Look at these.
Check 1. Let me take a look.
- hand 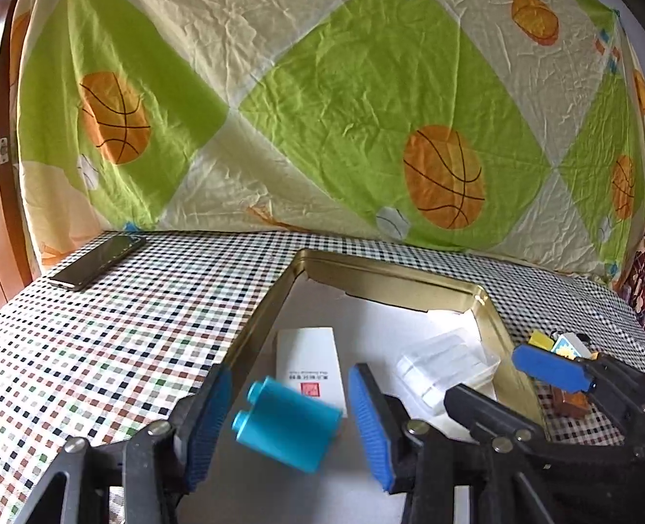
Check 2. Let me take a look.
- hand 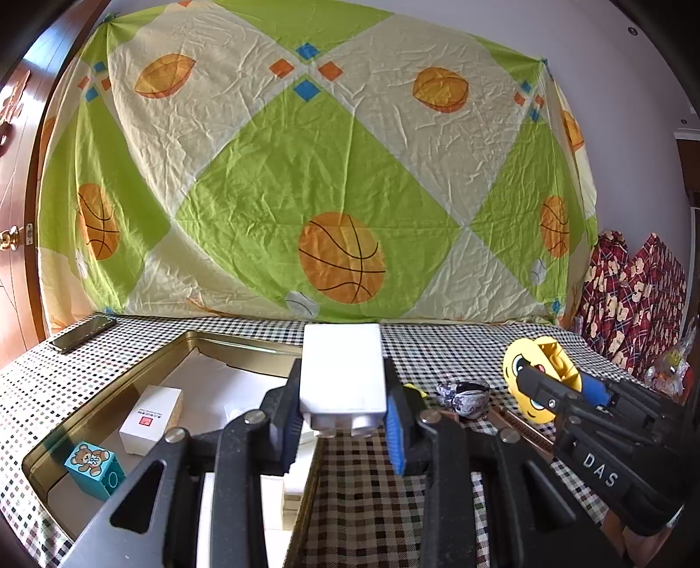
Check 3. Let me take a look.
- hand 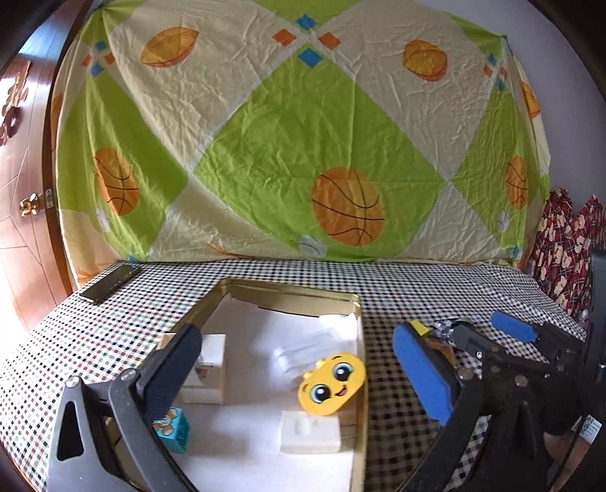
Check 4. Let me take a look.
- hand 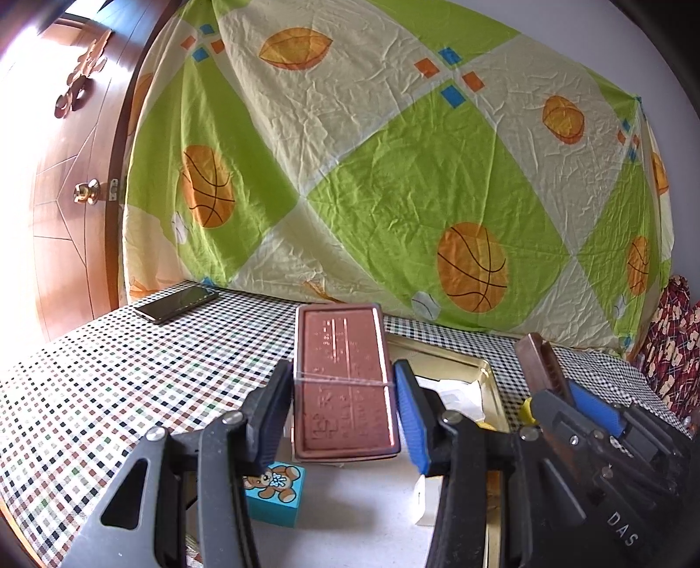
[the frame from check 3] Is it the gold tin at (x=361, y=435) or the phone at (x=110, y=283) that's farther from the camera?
phone
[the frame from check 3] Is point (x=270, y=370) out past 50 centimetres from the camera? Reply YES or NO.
NO
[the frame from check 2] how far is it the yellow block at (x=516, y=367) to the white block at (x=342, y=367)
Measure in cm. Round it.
13
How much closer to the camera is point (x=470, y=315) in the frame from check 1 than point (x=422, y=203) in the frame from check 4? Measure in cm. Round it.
13
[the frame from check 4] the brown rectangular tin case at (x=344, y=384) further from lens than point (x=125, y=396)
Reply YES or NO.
NO
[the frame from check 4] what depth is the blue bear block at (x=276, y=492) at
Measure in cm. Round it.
12
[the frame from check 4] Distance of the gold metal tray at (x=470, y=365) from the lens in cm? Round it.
29
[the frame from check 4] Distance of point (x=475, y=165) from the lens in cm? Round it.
37
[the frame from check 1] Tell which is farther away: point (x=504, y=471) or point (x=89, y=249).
point (x=89, y=249)
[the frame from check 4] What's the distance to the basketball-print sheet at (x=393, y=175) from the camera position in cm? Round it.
40
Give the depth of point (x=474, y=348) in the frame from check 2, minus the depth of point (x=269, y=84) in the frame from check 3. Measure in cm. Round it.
9
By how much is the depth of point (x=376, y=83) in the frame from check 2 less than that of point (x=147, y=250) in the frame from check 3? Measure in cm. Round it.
7
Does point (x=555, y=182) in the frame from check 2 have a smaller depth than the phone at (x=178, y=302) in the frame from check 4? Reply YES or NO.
NO
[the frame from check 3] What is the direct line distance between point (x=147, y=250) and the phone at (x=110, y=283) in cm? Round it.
12
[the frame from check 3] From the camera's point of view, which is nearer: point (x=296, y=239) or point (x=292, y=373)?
point (x=292, y=373)
